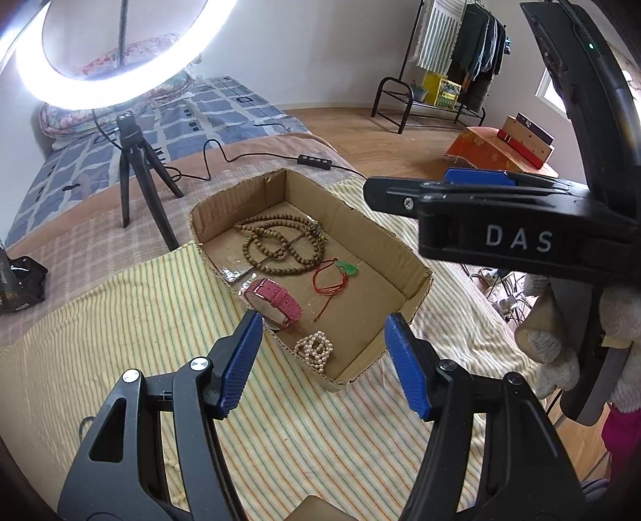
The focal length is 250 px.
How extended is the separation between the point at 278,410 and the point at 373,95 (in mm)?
2280

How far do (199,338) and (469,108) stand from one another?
2.663 meters

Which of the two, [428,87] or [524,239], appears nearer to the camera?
[524,239]

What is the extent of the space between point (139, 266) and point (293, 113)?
1.619 meters

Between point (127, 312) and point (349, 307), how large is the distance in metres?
0.278

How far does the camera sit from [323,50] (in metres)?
1.304

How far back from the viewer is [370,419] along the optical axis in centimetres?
20.8

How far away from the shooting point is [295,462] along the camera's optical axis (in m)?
0.171

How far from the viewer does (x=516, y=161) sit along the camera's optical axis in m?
1.070

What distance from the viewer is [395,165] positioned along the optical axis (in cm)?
122.9

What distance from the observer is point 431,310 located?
305 millimetres

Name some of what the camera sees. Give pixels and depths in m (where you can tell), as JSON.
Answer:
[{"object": "shallow cardboard box", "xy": [417, 281], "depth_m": 0.279}, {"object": "black tripod", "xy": [136, 160], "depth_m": 0.228}, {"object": "pearl bracelet", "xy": [315, 350]}, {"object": "brown wooden bead necklace", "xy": [281, 245]}, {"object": "pink watch", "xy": [275, 301], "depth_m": 0.216}, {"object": "green pendant", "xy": [347, 267], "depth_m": 0.315}]

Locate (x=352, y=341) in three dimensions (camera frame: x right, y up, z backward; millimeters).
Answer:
(34, -96, -258)

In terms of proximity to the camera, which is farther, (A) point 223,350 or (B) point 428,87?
(B) point 428,87

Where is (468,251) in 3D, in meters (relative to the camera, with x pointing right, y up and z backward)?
(0.048, 0.001, -0.071)

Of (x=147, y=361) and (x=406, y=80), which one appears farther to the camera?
(x=406, y=80)

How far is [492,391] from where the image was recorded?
61 millimetres

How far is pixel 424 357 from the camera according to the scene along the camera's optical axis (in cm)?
8.0
